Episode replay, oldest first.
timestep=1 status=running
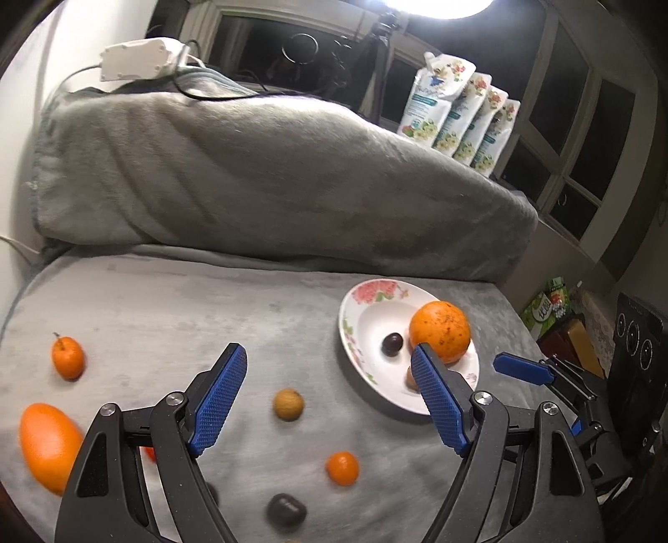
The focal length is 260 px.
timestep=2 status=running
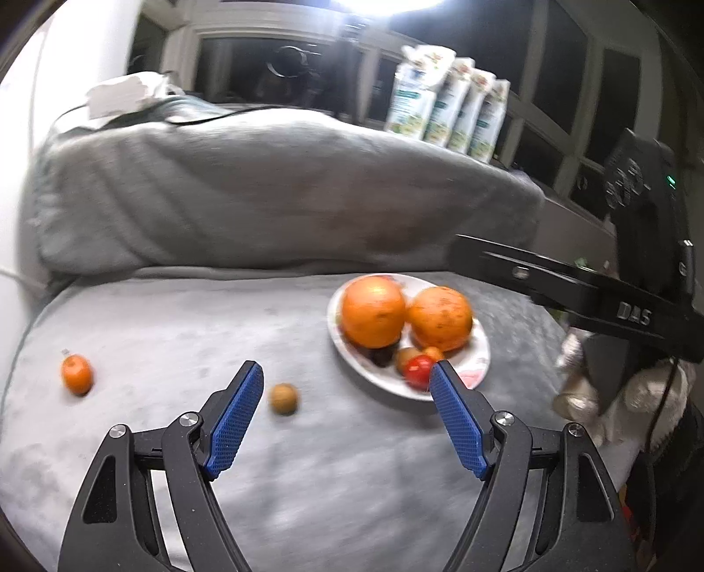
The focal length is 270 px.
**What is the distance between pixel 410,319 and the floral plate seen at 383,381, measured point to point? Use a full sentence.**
distance from pixel 410,319 to the floral plate seen at 383,381 is roughly 3.4 inches

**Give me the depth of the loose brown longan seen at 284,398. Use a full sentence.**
The distance between the camera and the loose brown longan seen at 284,398 comes out to 7.7 inches.

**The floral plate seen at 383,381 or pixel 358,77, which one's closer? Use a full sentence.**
Measured from the camera, the closer of pixel 358,77 and the floral plate seen at 383,381 is the floral plate seen at 383,381.

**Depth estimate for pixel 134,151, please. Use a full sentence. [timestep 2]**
Pixel 134,151 has a depth from the camera of 7.7 inches.

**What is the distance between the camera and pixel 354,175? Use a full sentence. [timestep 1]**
Pixel 354,175 is at a depth of 10.2 inches.

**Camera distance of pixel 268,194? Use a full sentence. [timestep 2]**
From the lens, pixel 268,194 is about 10.7 inches away.

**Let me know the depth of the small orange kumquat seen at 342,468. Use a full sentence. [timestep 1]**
The small orange kumquat seen at 342,468 has a depth from the camera of 6.0 inches.

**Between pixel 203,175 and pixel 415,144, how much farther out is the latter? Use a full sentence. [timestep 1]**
Pixel 415,144 sits deeper in the scene than pixel 203,175, by 2.1 inches.

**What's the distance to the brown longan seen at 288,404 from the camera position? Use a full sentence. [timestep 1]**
Looking through the camera, the brown longan seen at 288,404 is about 7.1 inches away.

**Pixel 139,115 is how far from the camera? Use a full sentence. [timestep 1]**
Measured from the camera, pixel 139,115 is 6.5 inches away.

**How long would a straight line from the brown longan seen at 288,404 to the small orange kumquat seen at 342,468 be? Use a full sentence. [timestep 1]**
The segment joining the brown longan seen at 288,404 and the small orange kumquat seen at 342,468 has a length of 2.6 inches.

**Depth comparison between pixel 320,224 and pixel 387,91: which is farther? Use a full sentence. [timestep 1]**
From the camera's viewpoint, the farther of pixel 320,224 and pixel 387,91 is pixel 387,91.

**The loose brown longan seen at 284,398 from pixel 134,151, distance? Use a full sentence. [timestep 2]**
The segment joining the loose brown longan seen at 284,398 and pixel 134,151 has a length of 11.7 inches.

